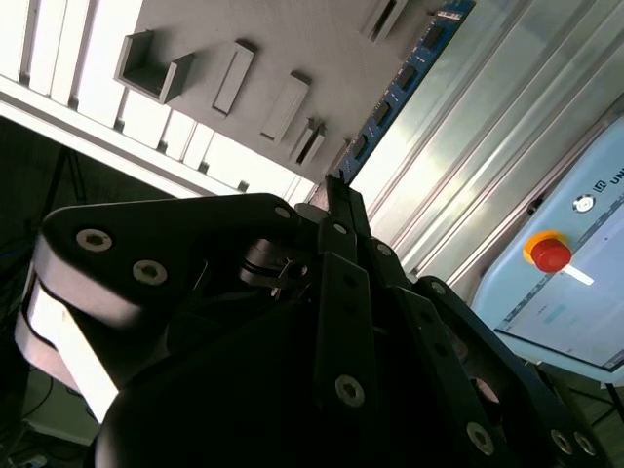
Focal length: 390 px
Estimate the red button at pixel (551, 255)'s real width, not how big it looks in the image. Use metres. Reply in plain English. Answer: From the image, the width of the red button at pixel (551, 255) is estimated at 0.030m.
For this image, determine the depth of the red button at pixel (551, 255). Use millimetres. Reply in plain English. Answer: Relative to the camera, the red button at pixel (551, 255) sits at a depth of 328mm.
